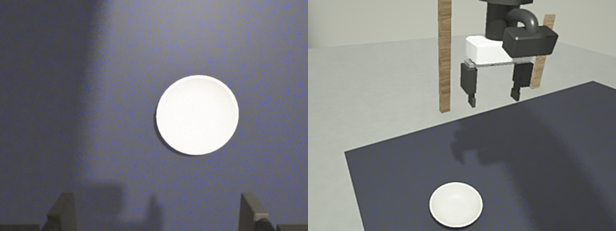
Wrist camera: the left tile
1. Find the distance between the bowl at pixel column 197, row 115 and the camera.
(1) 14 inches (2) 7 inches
1
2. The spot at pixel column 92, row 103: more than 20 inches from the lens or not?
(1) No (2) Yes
1
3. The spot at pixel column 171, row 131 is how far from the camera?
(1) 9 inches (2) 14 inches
2
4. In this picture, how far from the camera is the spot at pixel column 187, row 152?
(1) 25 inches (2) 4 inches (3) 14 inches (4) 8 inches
3
